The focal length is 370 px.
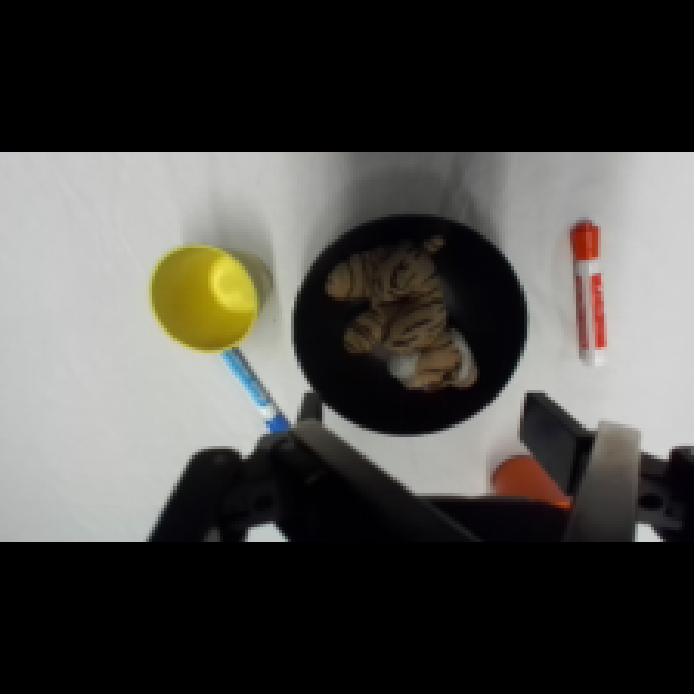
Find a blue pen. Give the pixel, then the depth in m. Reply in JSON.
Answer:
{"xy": [252, 388], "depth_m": 0.357}

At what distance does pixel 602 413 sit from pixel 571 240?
171 mm

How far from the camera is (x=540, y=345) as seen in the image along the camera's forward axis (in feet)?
1.125

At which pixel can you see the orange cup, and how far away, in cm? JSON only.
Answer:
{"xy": [528, 481], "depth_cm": 33.7}

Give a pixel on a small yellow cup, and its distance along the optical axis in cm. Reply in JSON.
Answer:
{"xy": [202, 295], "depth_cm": 32.8}

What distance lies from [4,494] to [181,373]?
0.914 feet

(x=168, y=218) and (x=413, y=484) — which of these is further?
(x=413, y=484)

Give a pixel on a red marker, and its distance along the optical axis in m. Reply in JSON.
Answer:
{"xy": [587, 289], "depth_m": 0.313}

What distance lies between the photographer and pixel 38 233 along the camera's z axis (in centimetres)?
33.6

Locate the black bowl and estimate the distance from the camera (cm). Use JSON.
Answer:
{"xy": [410, 320], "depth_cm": 30.4}

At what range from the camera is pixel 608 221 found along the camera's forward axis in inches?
12.08

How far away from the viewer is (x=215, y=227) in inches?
12.82

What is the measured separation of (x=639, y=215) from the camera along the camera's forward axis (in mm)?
304

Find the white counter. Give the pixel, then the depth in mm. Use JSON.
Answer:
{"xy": [79, 388], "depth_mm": 384}

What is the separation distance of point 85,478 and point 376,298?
1.261 feet

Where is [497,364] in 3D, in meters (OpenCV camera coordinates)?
(0.119, 0.010, 0.301)

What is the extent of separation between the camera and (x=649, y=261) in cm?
31.5

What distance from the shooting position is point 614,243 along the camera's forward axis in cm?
31.2

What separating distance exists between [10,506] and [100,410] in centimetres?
18.8

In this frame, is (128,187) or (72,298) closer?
(128,187)

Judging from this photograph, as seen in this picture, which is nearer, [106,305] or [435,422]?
[435,422]

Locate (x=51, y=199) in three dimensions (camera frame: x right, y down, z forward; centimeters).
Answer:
(-25.8, -13.2, 32.6)

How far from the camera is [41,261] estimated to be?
1.128 ft
